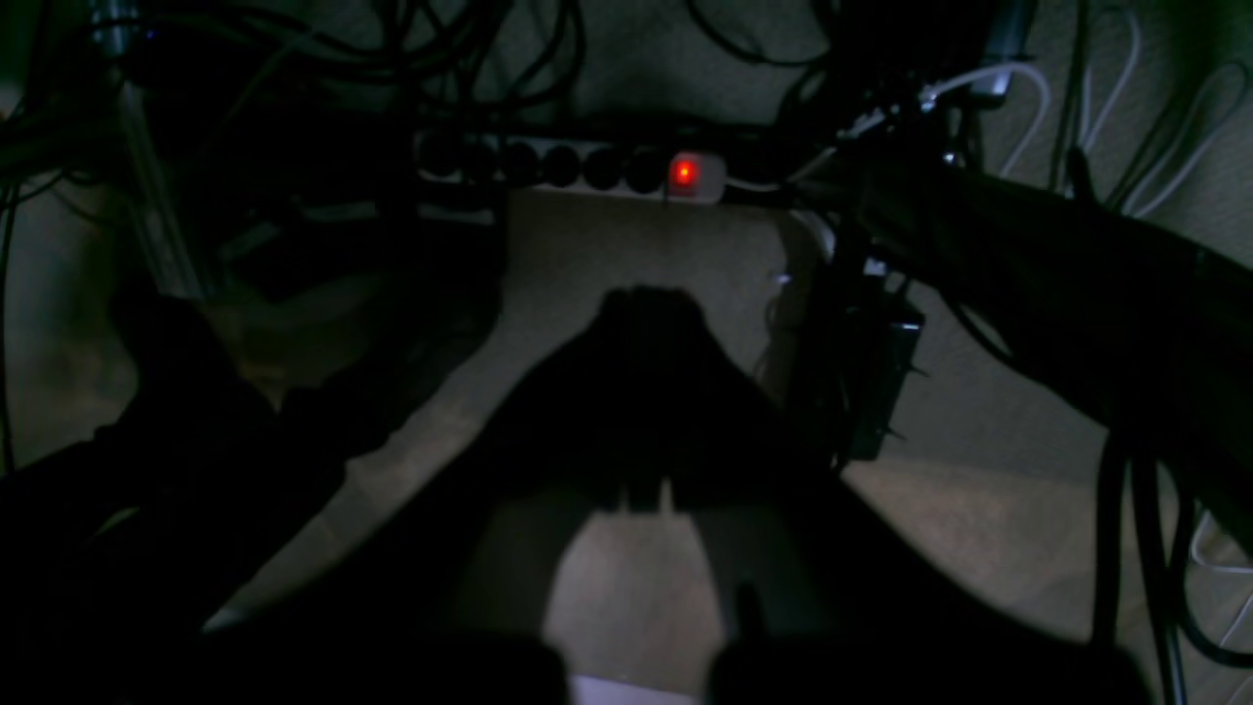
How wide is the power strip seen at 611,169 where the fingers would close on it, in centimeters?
That'd be about 5.0 cm.
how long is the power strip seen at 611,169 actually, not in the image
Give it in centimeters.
It measures roughly 31.1 cm.
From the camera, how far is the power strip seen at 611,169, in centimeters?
The power strip seen at 611,169 sits about 52.8 cm away.
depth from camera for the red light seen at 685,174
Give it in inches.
Close to 20.4 in.
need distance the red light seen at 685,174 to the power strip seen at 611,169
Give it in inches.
My estimate is 2.9 in.
